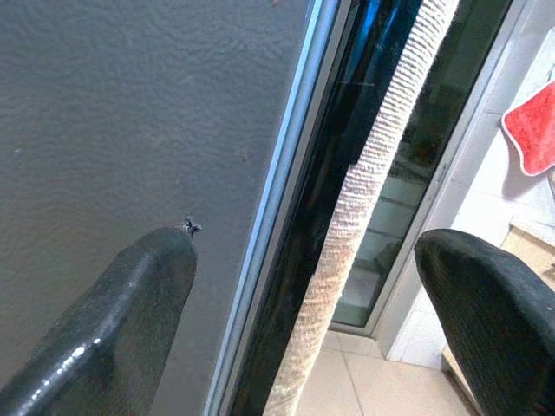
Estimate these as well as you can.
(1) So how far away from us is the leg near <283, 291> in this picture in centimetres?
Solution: Not found
(2) camera to point <186, 67> distance pls
[centimetres]
Solution: 10.5 cm
(3) Any silvery edge strip in view? True or false?
Solution: True
(4) Could you estimate how far point <101, 166> is from the camera in centimetres?
Solution: 11.1 cm
